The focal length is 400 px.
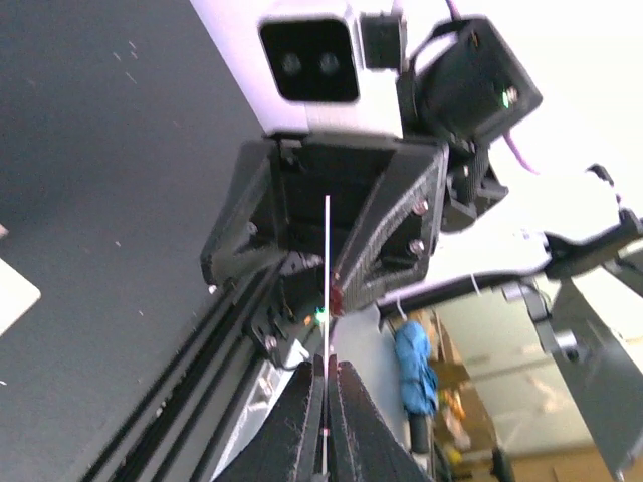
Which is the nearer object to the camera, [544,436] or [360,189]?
[360,189]

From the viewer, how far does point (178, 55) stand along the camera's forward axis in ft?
1.68

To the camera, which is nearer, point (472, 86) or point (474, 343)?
point (472, 86)

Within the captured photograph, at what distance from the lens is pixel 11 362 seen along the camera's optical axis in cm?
22.7

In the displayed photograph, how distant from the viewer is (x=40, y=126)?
0.30m

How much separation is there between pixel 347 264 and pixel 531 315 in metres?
0.79

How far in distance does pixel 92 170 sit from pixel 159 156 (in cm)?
8.9

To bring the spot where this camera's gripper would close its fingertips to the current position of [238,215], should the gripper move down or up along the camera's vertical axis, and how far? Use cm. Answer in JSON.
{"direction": "up", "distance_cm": 4.6}

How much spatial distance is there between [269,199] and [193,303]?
21.3 centimetres

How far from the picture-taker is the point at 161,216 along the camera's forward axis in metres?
0.38

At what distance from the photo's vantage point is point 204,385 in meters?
0.35

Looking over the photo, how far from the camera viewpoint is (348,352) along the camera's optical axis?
63.8 cm

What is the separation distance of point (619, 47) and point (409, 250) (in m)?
0.64

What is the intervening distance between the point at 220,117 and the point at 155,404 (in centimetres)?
39.3

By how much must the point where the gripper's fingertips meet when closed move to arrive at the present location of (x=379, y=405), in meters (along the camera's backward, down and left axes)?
(-0.576, 0.242, -0.097)

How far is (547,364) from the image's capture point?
11.002 feet

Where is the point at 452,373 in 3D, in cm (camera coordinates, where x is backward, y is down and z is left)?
(-332.7, 109.3, -110.5)

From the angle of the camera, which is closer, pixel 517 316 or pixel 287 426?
pixel 287 426

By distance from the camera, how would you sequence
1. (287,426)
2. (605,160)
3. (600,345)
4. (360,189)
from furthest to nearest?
(600,345) → (605,160) → (360,189) → (287,426)

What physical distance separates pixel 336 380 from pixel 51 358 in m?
0.25

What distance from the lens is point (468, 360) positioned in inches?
139.15

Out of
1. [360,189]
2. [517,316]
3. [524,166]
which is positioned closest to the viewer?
[360,189]

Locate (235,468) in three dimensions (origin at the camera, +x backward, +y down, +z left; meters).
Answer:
(-0.051, 0.029, 0.011)

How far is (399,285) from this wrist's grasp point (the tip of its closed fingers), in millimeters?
90

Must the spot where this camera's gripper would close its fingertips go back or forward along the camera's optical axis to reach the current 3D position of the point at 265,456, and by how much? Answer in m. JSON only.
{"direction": "back", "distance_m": 0.042}

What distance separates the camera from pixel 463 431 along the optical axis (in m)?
3.57

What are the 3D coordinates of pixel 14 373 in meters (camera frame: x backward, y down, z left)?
(-0.226, 0.075, 0.179)
